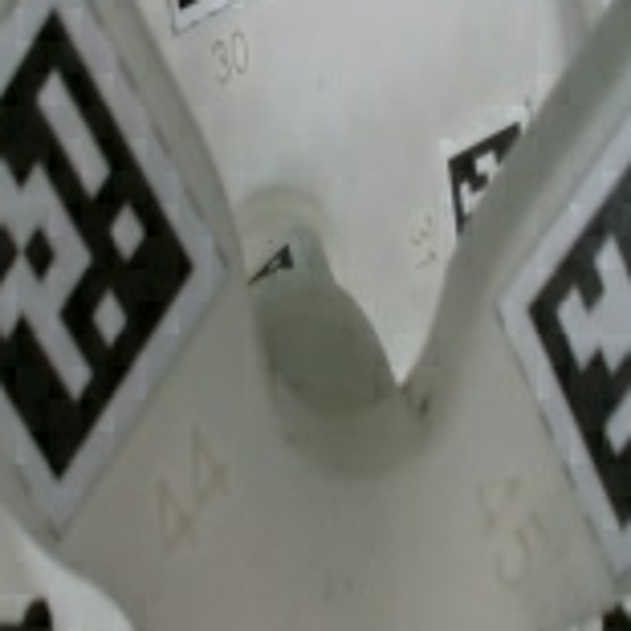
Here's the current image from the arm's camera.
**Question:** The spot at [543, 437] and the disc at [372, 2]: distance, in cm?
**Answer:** 11.6 cm

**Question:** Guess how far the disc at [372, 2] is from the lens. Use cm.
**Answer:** 17.0 cm

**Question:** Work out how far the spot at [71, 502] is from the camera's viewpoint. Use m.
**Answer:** 0.070 m

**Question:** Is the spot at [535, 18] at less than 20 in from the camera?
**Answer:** yes

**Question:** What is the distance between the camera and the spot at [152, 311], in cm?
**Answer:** 6.8 cm

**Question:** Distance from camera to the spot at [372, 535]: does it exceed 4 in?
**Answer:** no

